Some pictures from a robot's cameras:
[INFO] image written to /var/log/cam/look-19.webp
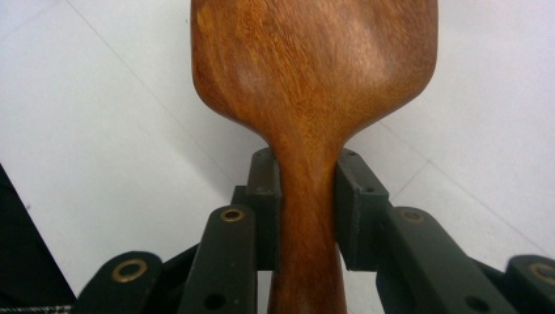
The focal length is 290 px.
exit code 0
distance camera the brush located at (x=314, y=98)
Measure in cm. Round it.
8 cm
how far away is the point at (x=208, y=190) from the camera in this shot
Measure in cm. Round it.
17 cm
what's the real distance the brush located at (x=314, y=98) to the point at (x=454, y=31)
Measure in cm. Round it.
18 cm
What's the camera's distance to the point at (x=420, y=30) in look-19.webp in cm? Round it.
8 cm
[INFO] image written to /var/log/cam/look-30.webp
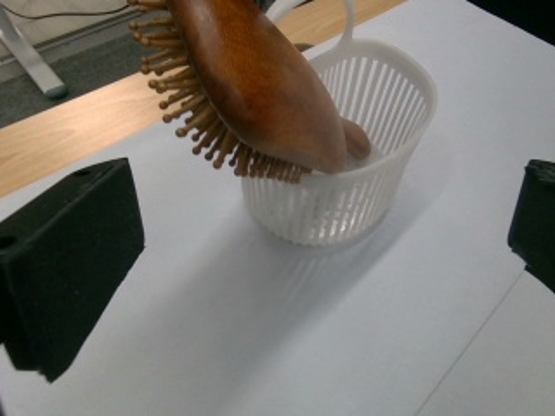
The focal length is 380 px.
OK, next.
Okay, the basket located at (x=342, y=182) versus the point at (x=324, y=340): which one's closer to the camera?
the basket located at (x=342, y=182)
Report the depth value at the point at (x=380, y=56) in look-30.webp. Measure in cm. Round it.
27 cm
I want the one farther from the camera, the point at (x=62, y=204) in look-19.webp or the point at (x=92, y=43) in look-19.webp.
the point at (x=92, y=43) in look-19.webp
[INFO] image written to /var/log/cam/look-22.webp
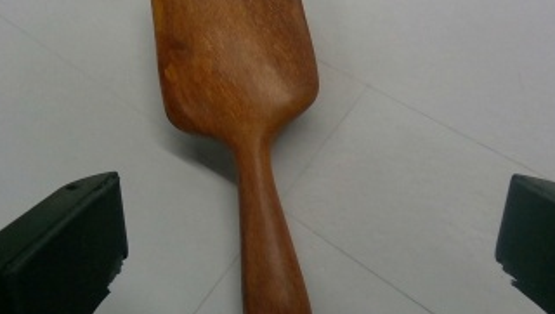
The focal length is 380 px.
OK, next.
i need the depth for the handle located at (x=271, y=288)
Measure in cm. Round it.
16 cm
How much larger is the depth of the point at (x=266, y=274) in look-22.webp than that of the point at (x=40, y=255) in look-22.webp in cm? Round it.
10 cm
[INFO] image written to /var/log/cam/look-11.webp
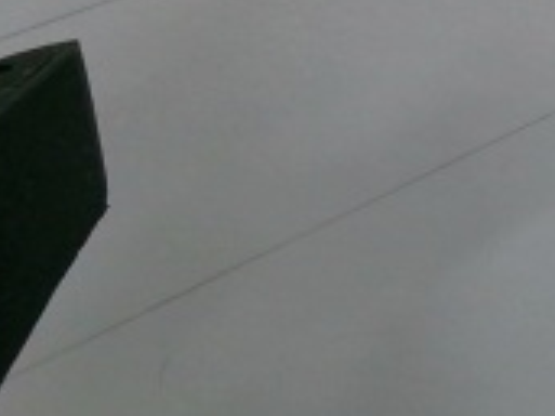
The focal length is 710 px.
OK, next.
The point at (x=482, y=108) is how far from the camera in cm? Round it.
20 cm
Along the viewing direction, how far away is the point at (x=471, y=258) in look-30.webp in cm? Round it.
27 cm
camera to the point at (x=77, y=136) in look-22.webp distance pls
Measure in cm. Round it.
23 cm
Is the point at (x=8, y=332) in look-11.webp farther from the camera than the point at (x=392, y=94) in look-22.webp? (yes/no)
no
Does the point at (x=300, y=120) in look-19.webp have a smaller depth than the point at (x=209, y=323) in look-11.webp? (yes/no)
yes
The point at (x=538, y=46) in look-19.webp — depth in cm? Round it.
19 cm
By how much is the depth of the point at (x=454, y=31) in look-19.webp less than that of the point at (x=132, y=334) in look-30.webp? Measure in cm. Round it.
4 cm
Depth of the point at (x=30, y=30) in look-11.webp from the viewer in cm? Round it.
22 cm
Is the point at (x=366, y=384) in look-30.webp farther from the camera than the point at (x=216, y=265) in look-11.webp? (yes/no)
yes
